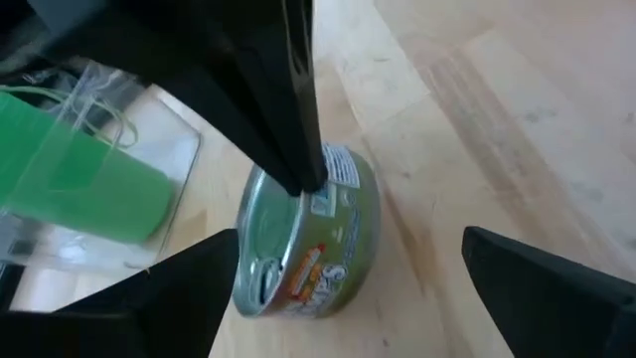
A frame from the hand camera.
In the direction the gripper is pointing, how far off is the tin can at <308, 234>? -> About 6mm
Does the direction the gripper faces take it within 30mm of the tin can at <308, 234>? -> Yes
